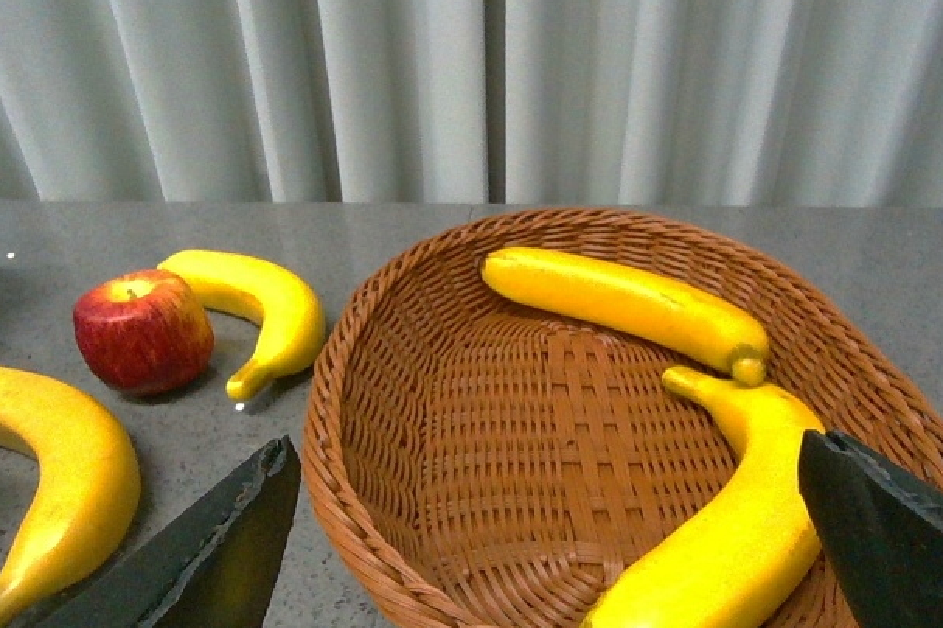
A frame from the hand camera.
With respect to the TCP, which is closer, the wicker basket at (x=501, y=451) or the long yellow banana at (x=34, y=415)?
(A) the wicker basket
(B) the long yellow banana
A
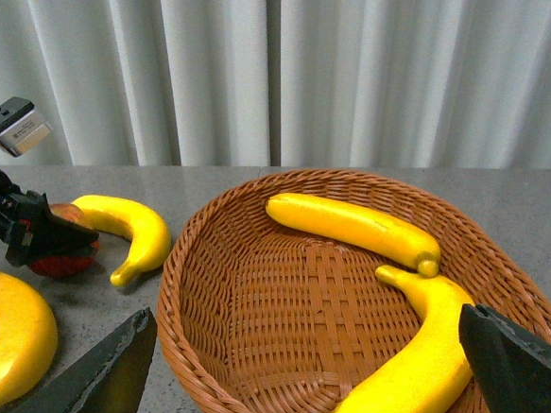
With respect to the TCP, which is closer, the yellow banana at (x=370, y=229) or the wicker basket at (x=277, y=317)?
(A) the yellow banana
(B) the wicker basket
B
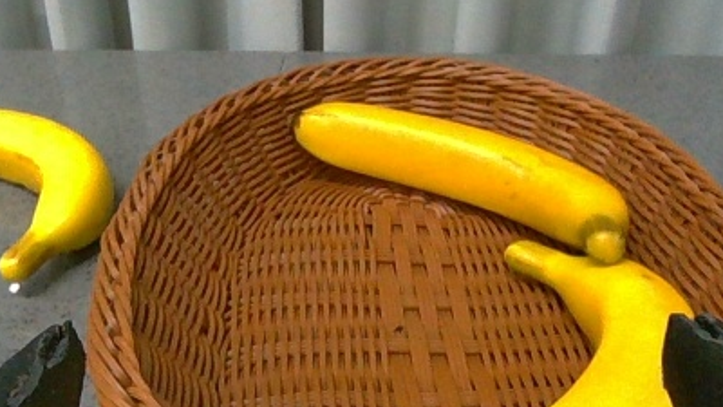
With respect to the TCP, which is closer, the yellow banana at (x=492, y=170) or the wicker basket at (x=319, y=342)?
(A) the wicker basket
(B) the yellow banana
A
